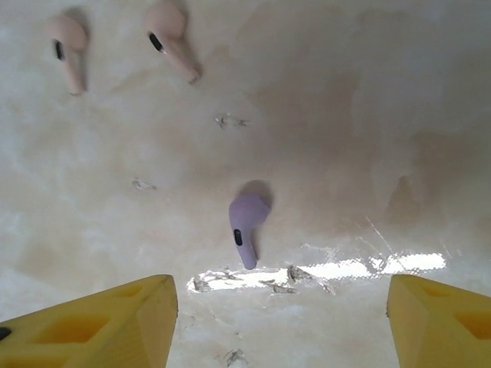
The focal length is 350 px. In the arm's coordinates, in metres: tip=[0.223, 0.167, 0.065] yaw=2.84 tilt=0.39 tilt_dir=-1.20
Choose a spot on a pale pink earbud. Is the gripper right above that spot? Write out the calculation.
Pale pink earbud: pixel (167, 22)
Going straight down, the gripper lands at: (313, 228)
Offset right in the picture ~ -0.058 m
Offset up in the picture ~ 0.082 m
Picture right, in the arm's axes = (cos(yaw), sin(yaw)) = (cos(2.84), sin(2.84)) = (-0.955, 0.297)
Picture up, in the arm's axes = (-sin(yaw), cos(yaw)) = (-0.297, -0.955)
Move = offset right * picture right + offset up * picture up = -0.058 * (-0.955, 0.297) + 0.082 * (-0.297, -0.955) = (0.031, -0.096) m
New position = tip + move = (0.223, 0.167) + (0.031, -0.096) = (0.254, 0.071) m
Length of the move = sqrt(0.031**2 + (-0.096)**2) = 0.101 m
Lined up (within 0.02 m)? 0.101 >= 0.02, so no
